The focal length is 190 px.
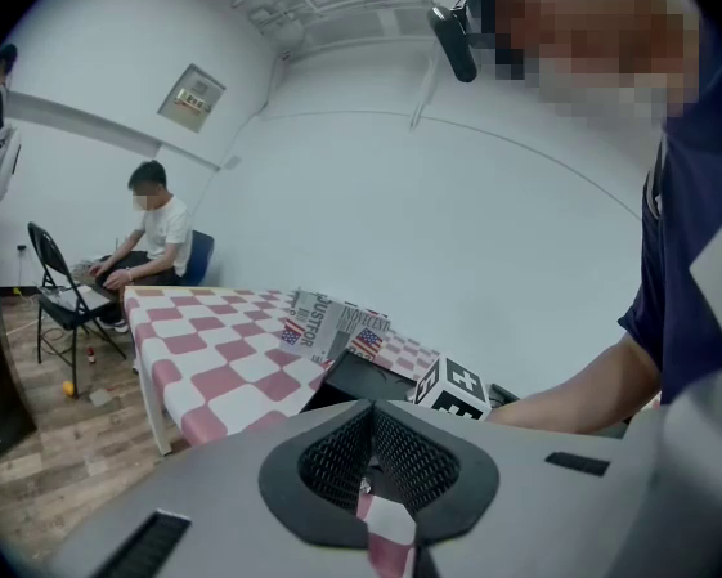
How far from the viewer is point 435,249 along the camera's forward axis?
3.433 ft

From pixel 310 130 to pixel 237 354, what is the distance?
1.83m

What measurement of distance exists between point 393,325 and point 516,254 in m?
0.82

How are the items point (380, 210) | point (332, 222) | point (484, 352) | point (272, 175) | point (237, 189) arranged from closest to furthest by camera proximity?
1. point (484, 352)
2. point (380, 210)
3. point (332, 222)
4. point (272, 175)
5. point (237, 189)

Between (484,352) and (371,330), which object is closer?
(371,330)

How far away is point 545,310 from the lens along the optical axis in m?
0.81

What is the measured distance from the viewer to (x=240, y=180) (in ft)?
5.66

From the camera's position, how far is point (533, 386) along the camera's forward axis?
802 millimetres

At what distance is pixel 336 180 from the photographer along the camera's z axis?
1.29 metres

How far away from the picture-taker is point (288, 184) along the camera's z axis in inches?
57.44

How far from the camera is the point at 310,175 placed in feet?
4.53

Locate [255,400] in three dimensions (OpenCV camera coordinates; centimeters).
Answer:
(-18.8, 19.4, 28.8)

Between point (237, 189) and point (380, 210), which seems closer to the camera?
point (380, 210)

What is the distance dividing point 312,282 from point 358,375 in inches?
41.07

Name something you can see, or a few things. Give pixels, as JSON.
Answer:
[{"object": "seated person", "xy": [146, 247]}]

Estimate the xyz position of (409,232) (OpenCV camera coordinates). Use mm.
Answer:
(285, -336, 1102)

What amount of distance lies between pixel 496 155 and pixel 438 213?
0.55 m

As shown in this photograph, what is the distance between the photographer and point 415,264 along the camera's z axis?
1.09 m
